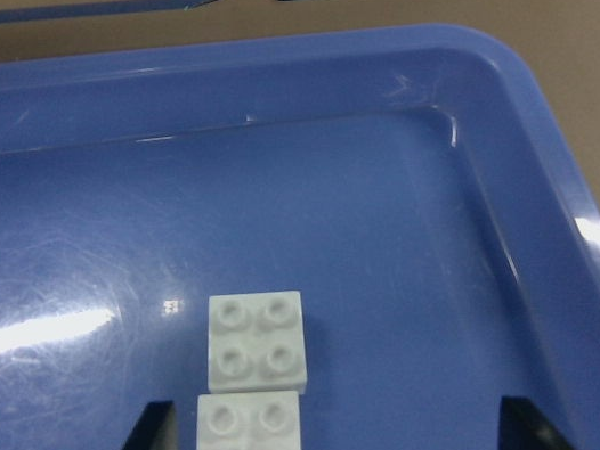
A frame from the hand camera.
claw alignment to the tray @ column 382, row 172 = 2.7 centimetres to the right and 7.0 centimetres up
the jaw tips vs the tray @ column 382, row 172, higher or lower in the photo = lower
